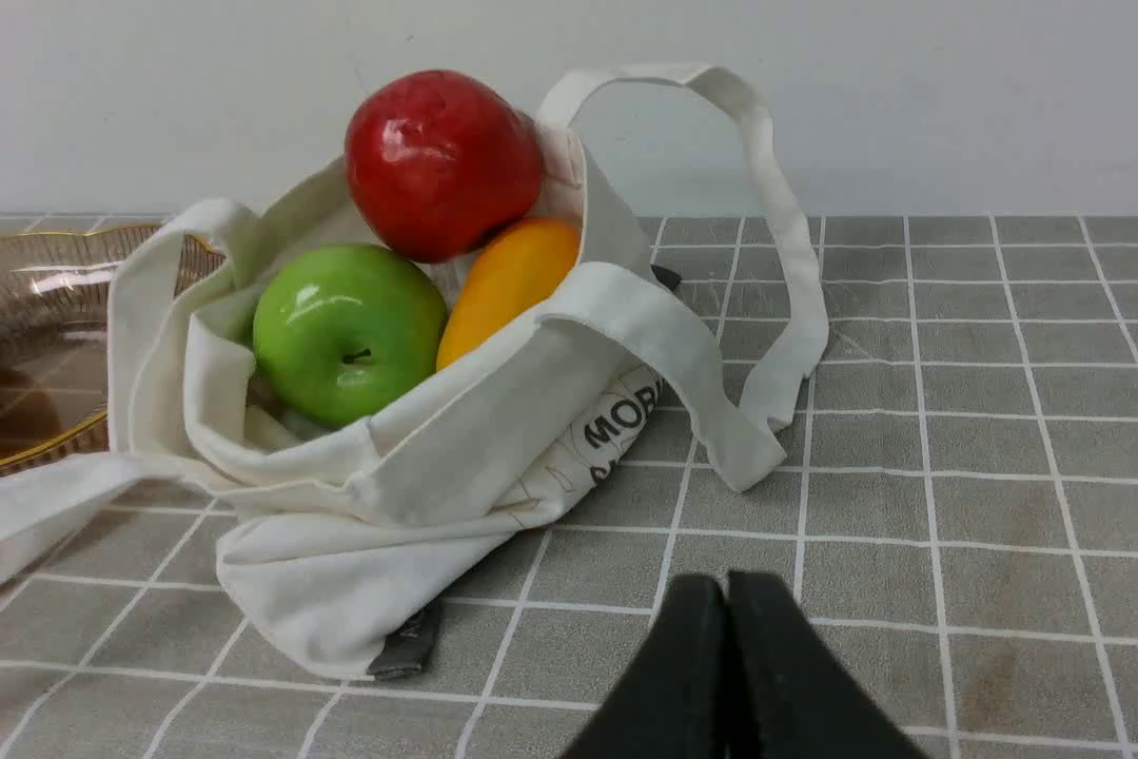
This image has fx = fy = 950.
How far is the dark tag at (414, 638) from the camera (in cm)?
33.7
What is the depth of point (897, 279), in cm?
51.6
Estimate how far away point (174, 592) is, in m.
0.35
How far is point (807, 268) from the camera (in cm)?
48.1
